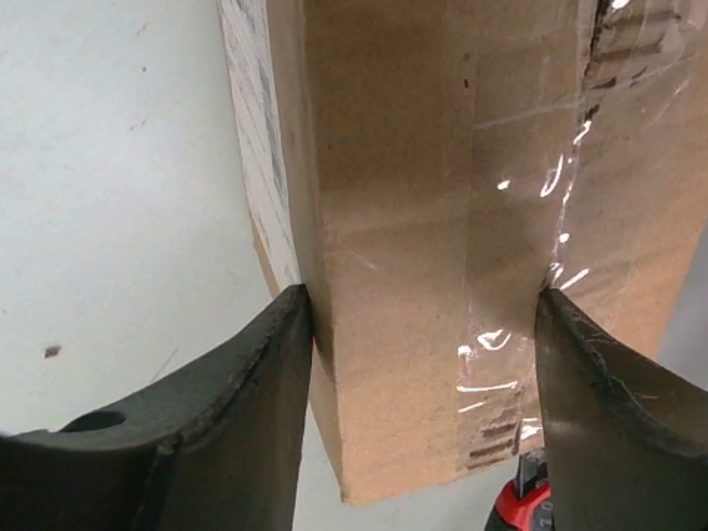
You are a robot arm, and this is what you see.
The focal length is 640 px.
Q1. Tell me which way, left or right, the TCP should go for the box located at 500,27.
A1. right

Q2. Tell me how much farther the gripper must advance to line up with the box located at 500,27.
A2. approx. 13 mm

